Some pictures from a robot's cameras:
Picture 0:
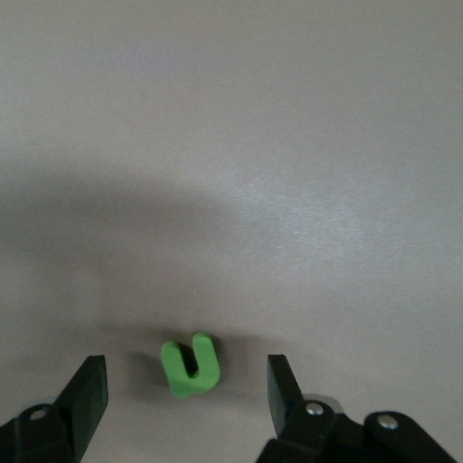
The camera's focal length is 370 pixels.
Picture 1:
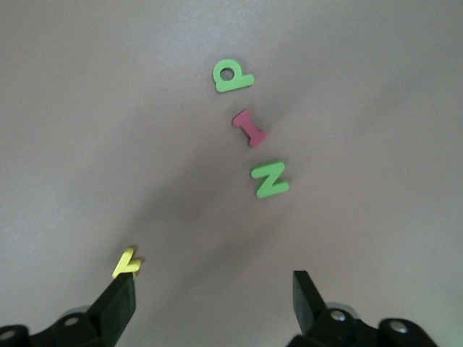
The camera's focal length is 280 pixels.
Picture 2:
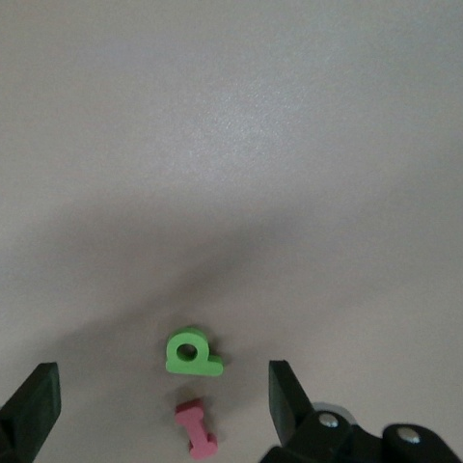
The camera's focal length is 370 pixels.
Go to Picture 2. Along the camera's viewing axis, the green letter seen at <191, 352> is 21.4 cm out.
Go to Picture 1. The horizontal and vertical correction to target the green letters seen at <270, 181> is 4.7 cm right and 4.2 cm up.
